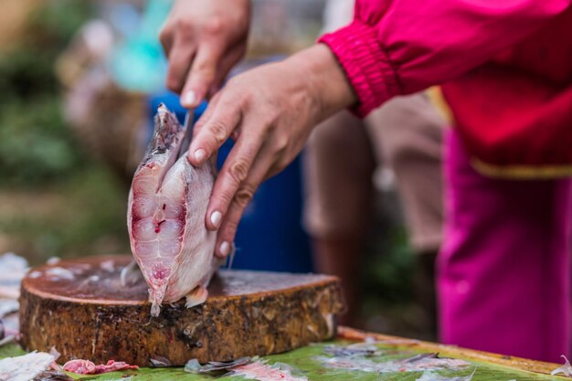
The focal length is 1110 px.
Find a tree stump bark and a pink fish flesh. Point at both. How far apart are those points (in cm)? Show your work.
Tree stump bark: at (179, 330), depth: about 97.0 cm
Pink fish flesh: at (171, 217), depth: about 94.7 cm
Difference across the image: about 9.9 cm
Depth difference = 97.0 - 94.7 = 2.3 cm
Distance = sqrt(difference across the image^2 + depth difference^2) = sqrt(9.9^2 + 2.3^2) = 10.2 cm
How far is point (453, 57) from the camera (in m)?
1.039
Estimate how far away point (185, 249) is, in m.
0.950
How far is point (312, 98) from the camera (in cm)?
105.0
